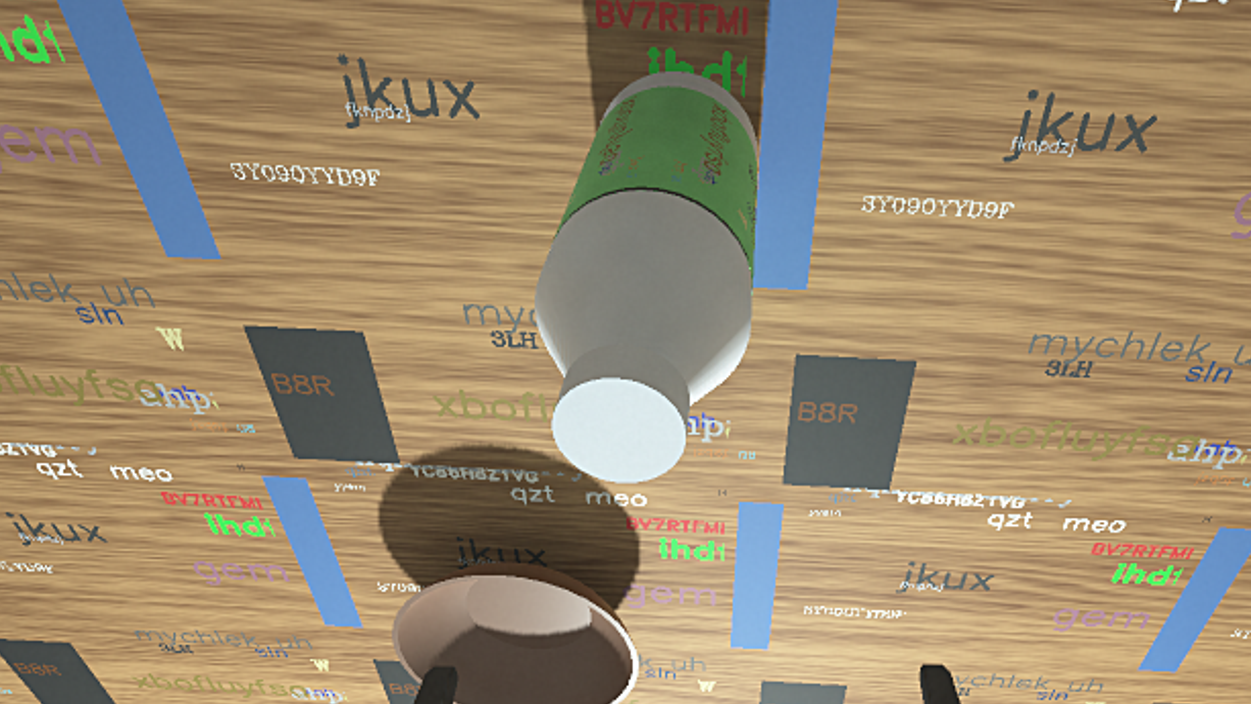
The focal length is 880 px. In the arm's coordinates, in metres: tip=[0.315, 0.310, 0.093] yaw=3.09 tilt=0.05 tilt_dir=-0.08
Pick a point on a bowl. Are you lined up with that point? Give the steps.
Bowl: at (519, 643)
Where the gripper would land: (719, 330)
Offset right in the picture ≈ -0.120 m
Offset up in the picture ≈ -0.287 m
Picture right, in the arm's axes = (cos(yaw), sin(yaw)) = (cos(3.09), sin(3.09)) = (-0.999, 0.052)
Picture up, in the arm's axes = (-sin(yaw), cos(yaw)) = (-0.052, -0.999)
Move = offset right · picture right + offset up · picture up = -0.120 · (-0.999, 0.052) + (-0.287) · (-0.052, -0.999) = (0.135, 0.280) m
Target = tip + move = (0.315, 0.310) + (0.135, 0.280) = (0.450, 0.590) m
Distance to move = √(0.135² + 0.280²) = 0.311 m
Lined up (within 0.02 m)? 0.311 ≥ 0.02, so no
